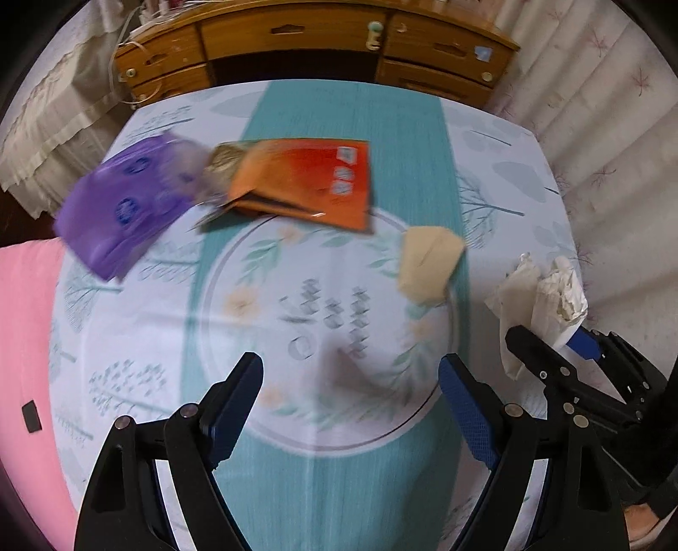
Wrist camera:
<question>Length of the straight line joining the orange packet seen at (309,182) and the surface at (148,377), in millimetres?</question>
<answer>around 202 millimetres</answer>
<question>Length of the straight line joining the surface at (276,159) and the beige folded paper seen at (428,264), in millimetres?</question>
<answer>around 143 millimetres</answer>
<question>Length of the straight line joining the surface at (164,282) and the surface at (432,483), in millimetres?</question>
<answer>around 264 millimetres</answer>
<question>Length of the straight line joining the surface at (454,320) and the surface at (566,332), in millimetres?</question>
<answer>around 88 millimetres</answer>
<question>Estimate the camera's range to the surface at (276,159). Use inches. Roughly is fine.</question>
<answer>around 7 inches</answer>
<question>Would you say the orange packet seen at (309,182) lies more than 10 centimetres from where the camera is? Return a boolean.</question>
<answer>true</answer>
